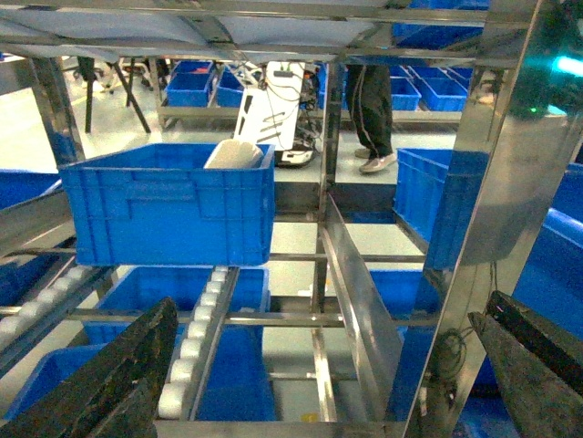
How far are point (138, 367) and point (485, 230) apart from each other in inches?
6.61

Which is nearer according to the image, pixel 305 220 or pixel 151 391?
pixel 151 391

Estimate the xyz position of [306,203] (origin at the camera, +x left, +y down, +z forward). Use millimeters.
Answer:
(-16, -66, 994)

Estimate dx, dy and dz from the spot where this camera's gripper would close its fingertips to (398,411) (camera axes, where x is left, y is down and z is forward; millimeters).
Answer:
(-70, 123, 194)

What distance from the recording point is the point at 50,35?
533 millimetres

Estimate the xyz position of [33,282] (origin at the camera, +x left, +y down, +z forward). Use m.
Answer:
(0.676, 0.137, 0.928)

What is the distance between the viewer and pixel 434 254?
22.1 cm

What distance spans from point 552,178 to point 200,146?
86.5cm

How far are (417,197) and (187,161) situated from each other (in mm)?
563

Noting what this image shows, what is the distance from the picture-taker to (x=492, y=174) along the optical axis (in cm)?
17.2

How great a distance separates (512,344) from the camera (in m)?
0.09

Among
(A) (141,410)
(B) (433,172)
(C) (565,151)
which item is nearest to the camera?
(A) (141,410)

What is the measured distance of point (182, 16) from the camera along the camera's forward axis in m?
0.40

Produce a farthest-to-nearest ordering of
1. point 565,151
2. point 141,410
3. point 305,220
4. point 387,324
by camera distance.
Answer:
point 305,220 → point 387,324 → point 565,151 → point 141,410

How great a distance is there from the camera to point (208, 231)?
58.5cm

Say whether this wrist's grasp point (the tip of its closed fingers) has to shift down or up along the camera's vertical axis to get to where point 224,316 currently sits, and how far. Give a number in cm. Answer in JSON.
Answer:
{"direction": "down", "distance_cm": 10.6}

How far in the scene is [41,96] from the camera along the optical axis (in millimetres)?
847

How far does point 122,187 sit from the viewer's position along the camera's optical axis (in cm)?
55.2

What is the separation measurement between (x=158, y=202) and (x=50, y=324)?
0.22 m

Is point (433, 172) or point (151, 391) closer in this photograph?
point (151, 391)

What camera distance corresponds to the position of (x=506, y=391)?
0.09 meters

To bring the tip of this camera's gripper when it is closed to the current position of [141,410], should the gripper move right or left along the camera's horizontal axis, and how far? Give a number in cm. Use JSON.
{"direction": "left", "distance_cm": 4.4}

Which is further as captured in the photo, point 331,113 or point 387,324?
point 331,113

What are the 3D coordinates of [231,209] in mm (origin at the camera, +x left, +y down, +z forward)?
(107, -30, 577)

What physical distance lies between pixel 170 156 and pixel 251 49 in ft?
1.33

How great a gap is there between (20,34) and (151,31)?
212 millimetres

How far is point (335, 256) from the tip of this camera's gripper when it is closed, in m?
0.62
